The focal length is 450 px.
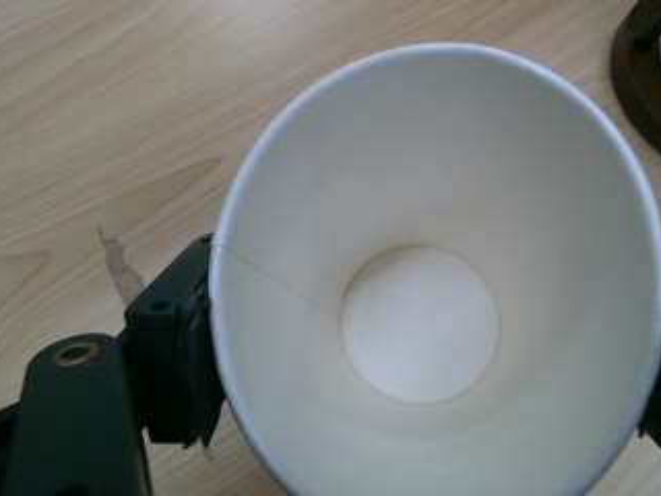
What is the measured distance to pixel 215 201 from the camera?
17.7cm

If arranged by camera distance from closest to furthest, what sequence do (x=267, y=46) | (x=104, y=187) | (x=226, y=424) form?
(x=226, y=424), (x=104, y=187), (x=267, y=46)

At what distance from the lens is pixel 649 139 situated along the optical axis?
0.18 metres

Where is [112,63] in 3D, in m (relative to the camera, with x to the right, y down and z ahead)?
(-0.092, -0.079, 0.197)

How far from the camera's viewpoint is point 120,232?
0.17 metres

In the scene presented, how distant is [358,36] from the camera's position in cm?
20.1

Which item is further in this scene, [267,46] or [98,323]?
[267,46]

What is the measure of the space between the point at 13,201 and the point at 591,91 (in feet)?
0.80

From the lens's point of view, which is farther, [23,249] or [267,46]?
[267,46]

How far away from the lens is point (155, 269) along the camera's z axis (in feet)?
0.55

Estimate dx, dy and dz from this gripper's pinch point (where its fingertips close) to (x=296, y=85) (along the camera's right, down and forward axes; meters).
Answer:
(-0.032, -0.071, 0.082)

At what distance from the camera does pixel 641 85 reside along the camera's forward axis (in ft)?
0.59

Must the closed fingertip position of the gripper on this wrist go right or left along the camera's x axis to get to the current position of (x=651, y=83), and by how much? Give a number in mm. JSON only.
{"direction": "right", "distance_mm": 118}

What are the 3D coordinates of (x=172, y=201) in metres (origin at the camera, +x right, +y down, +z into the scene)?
(-0.060, -0.018, 0.177)

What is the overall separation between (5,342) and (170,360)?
12.7 cm

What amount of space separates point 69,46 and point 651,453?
278mm

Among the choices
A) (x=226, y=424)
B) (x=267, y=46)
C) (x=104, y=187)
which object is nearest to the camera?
(x=226, y=424)

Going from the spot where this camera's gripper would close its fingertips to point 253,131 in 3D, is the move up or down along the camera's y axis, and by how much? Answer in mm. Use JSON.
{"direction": "up", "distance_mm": 50}

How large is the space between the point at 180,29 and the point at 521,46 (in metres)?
0.15

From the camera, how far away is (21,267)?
0.17 meters

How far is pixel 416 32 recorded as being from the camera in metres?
0.20

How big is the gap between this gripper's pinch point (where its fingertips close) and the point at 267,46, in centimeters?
13.4

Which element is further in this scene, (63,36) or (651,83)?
(63,36)

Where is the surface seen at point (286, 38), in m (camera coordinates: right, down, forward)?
(-0.019, -0.093, 0.201)

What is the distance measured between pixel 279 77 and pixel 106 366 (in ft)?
0.52

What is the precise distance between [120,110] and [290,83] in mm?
70

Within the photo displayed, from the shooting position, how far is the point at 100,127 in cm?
18.7
